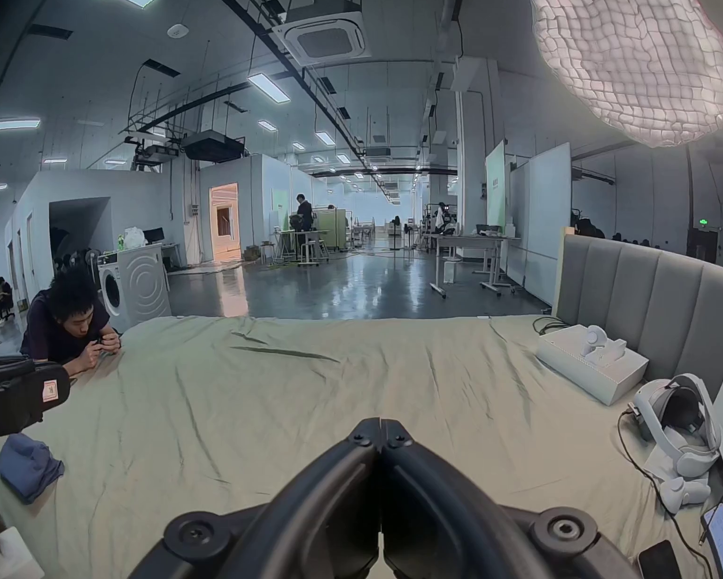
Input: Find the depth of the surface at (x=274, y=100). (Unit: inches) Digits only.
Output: 164.0
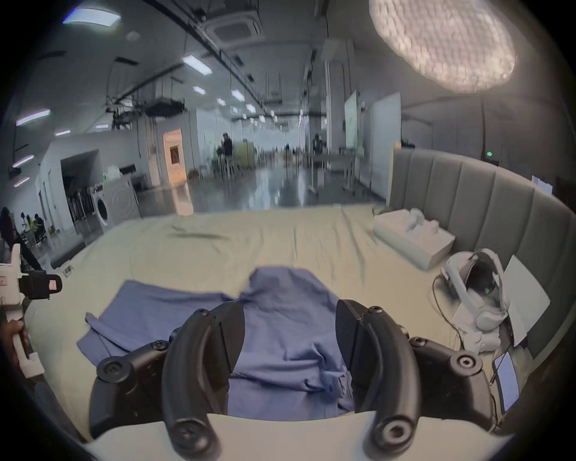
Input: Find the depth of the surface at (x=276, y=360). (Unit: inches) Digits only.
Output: 9.6
